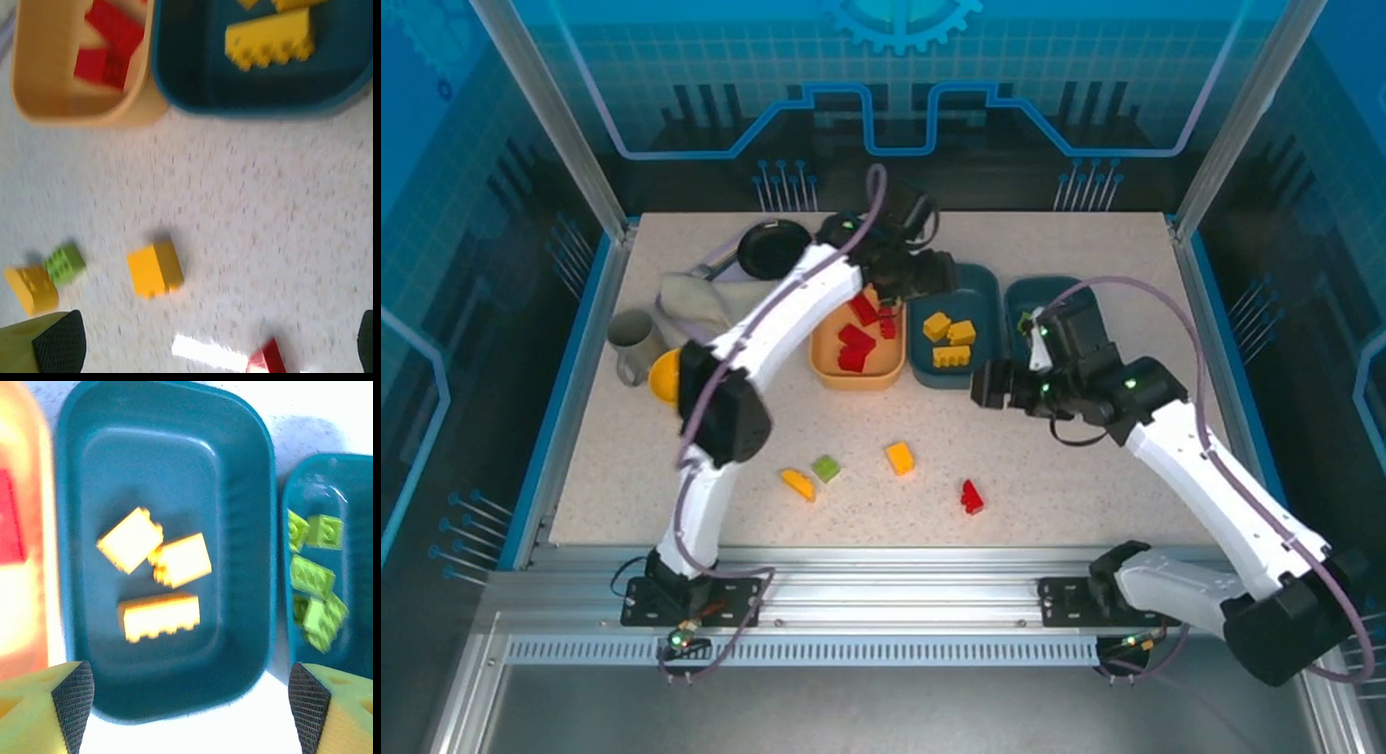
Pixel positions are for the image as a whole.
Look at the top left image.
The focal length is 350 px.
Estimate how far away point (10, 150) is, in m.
0.43
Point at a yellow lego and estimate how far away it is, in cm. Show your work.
Location: (154, 267)
Edge pixels: (147, 245), (162, 294)
Size in pixels = √((162 − 147)² + (294 − 245)²) = 51 px
Actual size ≈ 4.2 cm
Distance = focal length × actual size ÷ size in pixels = 350 × 4.2 ÷ 51 = 28.8 cm
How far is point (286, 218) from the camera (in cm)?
27.9
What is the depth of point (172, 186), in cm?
32.7
